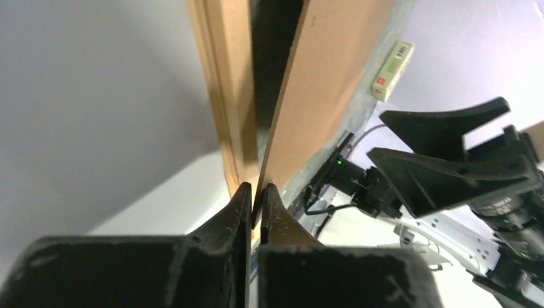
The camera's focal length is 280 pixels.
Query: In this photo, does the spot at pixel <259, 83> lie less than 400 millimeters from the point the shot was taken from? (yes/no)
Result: Yes
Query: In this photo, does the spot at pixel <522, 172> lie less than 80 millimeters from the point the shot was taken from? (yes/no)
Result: No
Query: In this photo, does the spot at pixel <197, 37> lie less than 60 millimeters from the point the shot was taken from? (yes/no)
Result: No
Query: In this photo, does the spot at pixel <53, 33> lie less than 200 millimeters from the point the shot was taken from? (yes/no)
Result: Yes
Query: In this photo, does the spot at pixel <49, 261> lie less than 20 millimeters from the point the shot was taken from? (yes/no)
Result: No
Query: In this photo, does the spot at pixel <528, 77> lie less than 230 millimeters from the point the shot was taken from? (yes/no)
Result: No
